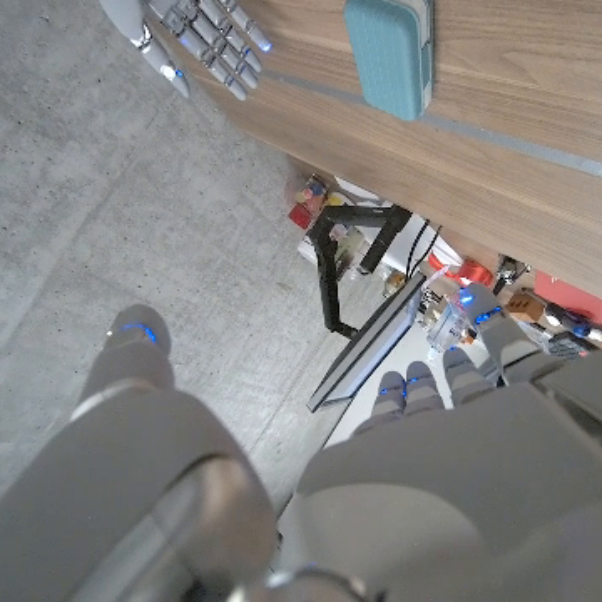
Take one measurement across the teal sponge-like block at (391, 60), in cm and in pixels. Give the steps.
Physical size ≈ 7.7 cm
Edges: (355, 60), (432, 60)
Size in pixels = 432 - 355 = 77 px
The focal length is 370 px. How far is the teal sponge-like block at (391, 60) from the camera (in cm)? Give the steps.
Depth = focal length · physical size / size in pixels = 370 · 7.7 / 77 = 37.0 cm
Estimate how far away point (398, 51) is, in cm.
33.9
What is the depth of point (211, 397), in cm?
146.4
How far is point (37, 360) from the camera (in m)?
0.919
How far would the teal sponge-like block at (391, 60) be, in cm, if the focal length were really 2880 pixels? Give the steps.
Depth = focal length · physical size / size in pixels = 2880 · 7.7 / 77 = 288.0 cm
